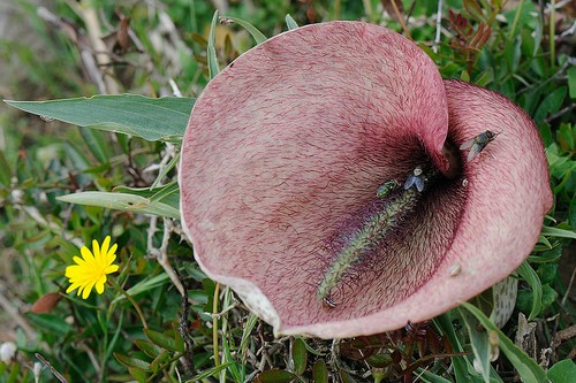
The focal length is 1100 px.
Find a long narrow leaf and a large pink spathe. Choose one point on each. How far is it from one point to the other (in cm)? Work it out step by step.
Long narrow leaf: at (118, 113), depth ≈ 40.3 cm
Large pink spathe: at (332, 170), depth ≈ 38.5 cm
Gap in the image plane ≈ 8.1 cm
Depth gap = 40.3 − 38.5 = 1.8 cm
Straight-line distance = √(gap in the image plane² + depth gap²) = √(8.1² + 1.8²) = 8.3 cm
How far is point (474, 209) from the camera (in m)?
0.35
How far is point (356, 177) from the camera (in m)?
0.39
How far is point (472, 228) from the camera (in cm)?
34.1
